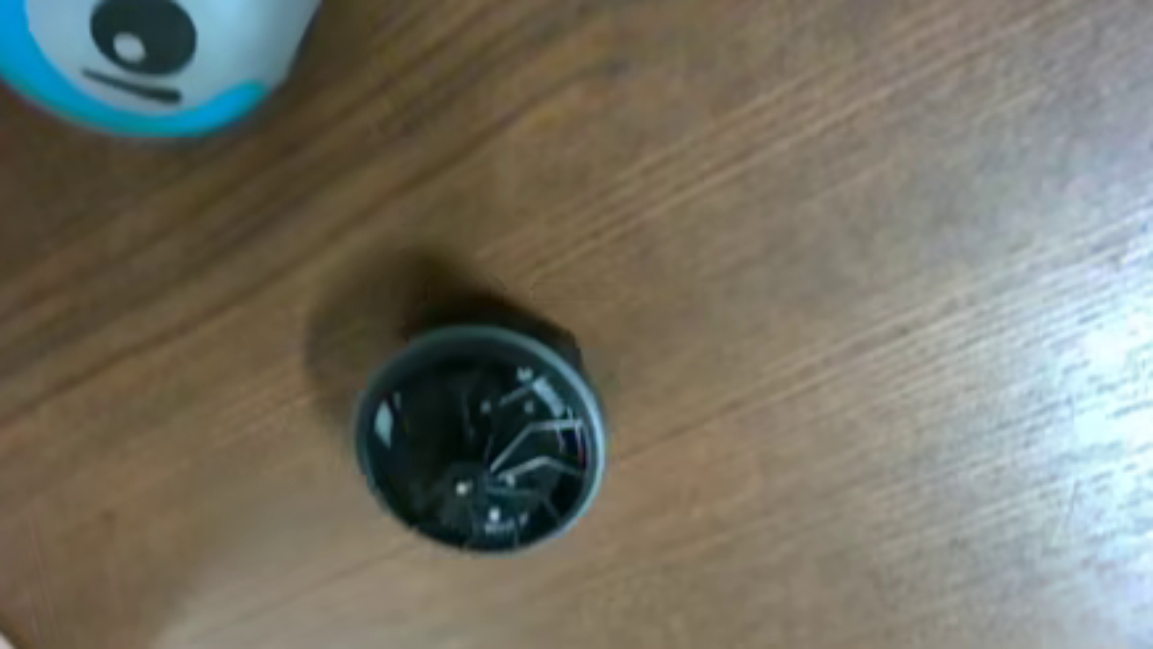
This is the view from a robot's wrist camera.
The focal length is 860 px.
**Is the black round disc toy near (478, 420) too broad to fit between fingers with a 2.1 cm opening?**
yes

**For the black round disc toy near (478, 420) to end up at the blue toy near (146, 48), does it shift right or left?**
left

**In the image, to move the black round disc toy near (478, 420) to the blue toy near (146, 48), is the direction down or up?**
up

